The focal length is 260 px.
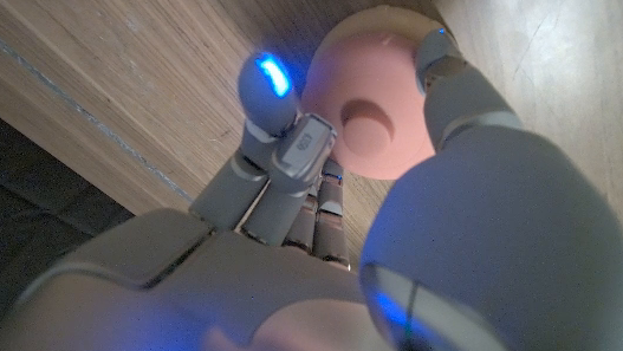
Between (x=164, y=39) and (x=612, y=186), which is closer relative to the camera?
(x=612, y=186)

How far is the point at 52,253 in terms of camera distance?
1.571 ft

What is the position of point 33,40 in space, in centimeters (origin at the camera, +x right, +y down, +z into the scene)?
(-27.8, -12.4, 27.0)

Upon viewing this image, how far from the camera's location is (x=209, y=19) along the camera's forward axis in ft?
0.587

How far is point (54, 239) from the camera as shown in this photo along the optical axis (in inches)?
19.06

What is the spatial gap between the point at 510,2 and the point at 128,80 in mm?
299

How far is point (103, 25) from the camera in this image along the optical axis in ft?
0.722

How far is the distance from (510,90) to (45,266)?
0.695 m

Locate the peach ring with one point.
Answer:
[364,92]

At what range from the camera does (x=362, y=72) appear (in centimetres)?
11.9

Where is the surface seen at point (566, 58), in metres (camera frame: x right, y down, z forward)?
(0.120, -0.050, 0.122)

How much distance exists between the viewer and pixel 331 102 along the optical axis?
0.131 metres

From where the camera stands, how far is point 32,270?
1.502 ft

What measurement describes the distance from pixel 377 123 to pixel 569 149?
121 mm

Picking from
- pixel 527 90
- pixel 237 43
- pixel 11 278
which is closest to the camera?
pixel 527 90

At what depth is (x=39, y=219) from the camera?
1.564ft

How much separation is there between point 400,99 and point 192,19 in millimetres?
154

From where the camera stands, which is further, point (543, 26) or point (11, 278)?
point (11, 278)
